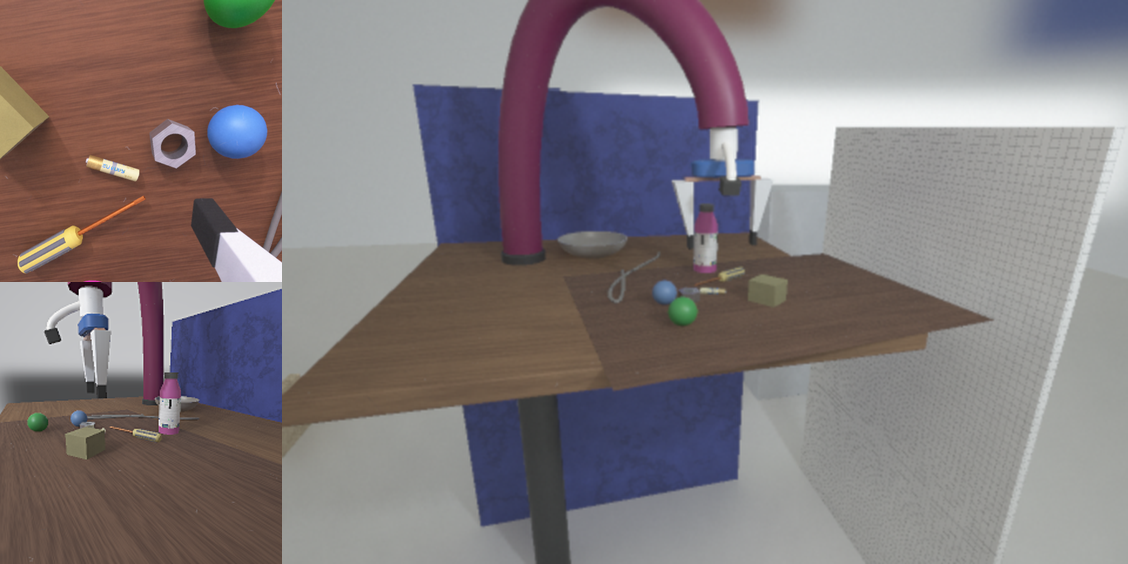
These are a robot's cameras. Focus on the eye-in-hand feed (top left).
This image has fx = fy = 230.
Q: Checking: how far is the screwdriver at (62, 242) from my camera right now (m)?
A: It's about 0.195 metres away.
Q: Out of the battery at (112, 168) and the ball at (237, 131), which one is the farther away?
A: I think the battery.
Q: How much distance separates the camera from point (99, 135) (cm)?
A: Estimated at 18.9 centimetres.
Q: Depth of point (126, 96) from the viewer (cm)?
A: The camera is 18.2 centimetres from point (126, 96).
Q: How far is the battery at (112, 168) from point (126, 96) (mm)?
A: Just about 59 millimetres.
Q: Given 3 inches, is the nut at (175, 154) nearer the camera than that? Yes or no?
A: No
